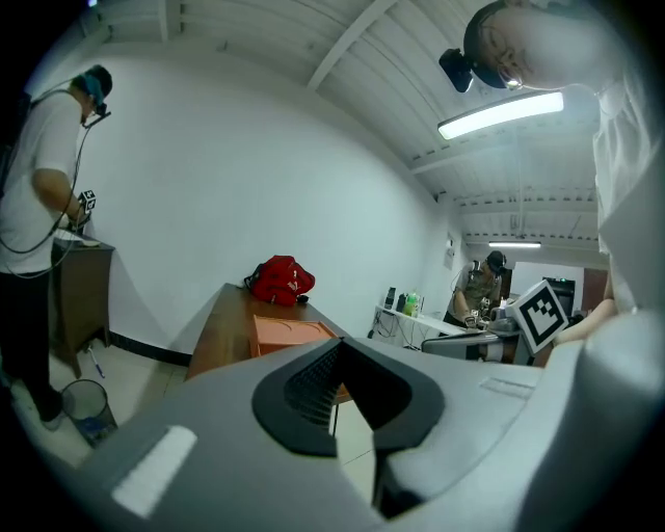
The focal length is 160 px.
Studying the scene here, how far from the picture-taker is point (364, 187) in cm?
150.5

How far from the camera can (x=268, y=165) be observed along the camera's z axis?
1.013 metres

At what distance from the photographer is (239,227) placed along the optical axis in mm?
966

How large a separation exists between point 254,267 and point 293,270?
331 mm

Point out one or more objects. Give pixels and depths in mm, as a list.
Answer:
- box [295,333]: 431 mm

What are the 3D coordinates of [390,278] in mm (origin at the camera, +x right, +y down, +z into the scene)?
(675, 167, 1839)

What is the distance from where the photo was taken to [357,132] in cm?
141.1

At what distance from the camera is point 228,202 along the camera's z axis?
90.5 centimetres

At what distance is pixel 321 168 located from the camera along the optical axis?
124.0 centimetres

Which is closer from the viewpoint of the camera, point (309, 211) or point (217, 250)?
point (217, 250)

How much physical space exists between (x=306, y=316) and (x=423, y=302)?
1956 mm

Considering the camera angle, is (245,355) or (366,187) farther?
(366,187)

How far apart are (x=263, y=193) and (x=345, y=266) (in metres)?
0.927

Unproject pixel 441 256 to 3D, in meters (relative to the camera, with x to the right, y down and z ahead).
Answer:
(1.698, -0.146, 2.223)

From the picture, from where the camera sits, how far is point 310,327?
0.502 meters

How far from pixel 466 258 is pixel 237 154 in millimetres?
5291

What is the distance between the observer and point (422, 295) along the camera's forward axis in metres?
2.244

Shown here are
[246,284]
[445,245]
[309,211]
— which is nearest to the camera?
[246,284]
